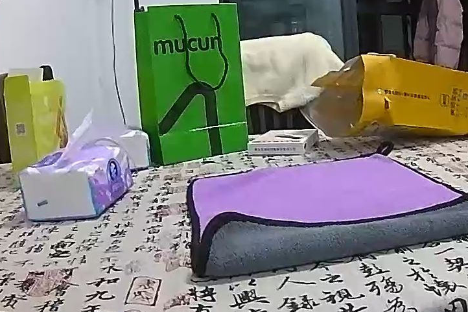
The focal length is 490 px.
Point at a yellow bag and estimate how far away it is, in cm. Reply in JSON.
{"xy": [375, 95], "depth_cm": 73.3}
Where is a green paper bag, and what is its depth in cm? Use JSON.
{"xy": [188, 48], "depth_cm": 78.9}
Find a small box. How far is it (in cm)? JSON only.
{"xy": [282, 142], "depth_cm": 81.9}
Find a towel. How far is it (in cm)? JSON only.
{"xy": [282, 65], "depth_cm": 171.5}
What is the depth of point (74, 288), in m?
0.35
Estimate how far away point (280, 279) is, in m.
0.35
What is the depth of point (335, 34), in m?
2.40
